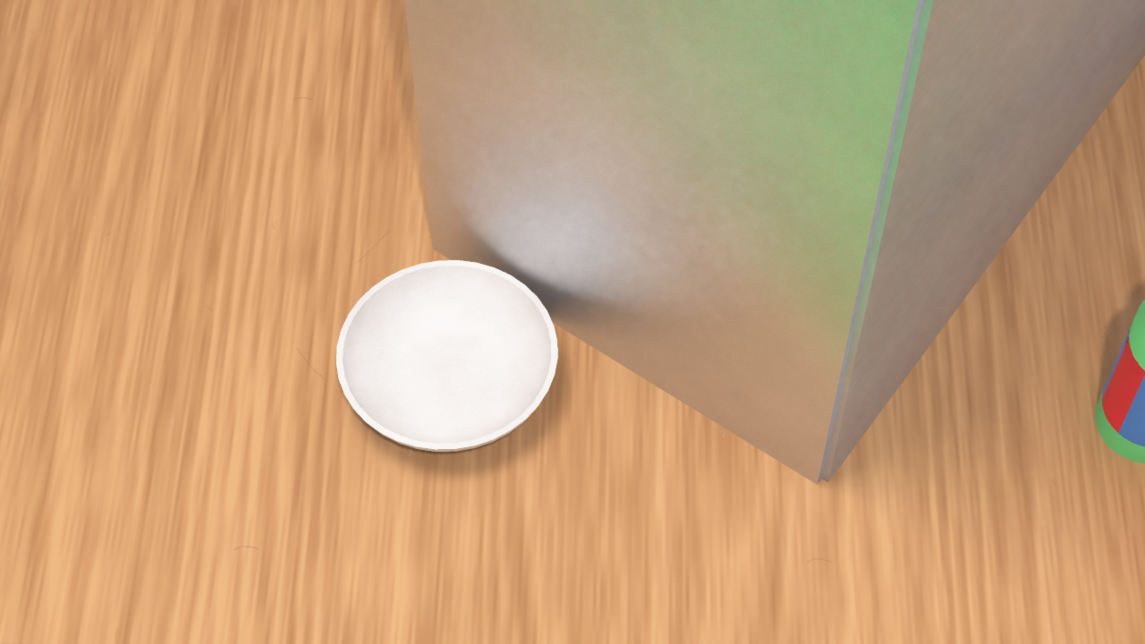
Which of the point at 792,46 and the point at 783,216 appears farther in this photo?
the point at 783,216

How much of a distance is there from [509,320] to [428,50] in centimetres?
15.9

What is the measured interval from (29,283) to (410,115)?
8.33 inches

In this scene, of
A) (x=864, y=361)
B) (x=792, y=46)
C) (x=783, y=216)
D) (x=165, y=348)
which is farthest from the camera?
(x=165, y=348)

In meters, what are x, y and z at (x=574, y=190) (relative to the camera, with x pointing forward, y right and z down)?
(0.874, 0.001, -0.057)

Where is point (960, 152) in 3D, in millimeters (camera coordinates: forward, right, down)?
(804, 155, -68)

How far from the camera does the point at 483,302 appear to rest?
3.193ft

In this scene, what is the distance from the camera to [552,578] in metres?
0.908

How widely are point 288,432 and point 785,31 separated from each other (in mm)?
358

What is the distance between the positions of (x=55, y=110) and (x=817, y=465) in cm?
44.3

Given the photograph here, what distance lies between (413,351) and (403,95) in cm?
16.2

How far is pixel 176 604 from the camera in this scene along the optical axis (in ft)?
2.960

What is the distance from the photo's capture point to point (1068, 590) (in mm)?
903

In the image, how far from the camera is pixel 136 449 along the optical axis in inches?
37.19

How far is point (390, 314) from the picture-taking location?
0.968 m

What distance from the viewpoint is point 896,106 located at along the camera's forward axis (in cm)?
69.6

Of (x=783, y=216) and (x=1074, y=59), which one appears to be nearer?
(x=783, y=216)

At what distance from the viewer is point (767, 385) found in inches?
35.19

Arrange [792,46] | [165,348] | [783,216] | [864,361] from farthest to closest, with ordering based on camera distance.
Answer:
[165,348] → [864,361] → [783,216] → [792,46]

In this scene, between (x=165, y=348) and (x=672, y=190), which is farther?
(x=165, y=348)

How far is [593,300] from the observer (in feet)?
3.077

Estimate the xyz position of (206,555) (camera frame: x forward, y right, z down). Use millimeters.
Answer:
(915, -167, 107)

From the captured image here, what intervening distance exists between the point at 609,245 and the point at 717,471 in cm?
12.5
